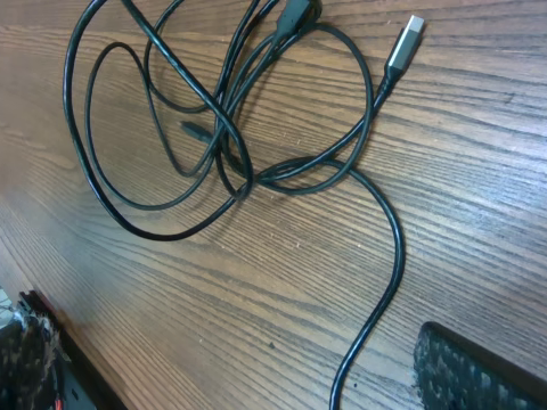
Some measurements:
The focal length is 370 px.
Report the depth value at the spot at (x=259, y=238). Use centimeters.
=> around 27.3 centimeters
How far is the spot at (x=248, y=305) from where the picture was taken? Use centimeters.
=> around 27.7 centimeters
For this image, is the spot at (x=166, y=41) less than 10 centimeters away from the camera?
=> no
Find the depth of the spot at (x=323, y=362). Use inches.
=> around 9.5 inches
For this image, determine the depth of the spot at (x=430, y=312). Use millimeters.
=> around 207 millimeters
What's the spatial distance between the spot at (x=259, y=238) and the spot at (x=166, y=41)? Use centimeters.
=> around 21.3 centimeters
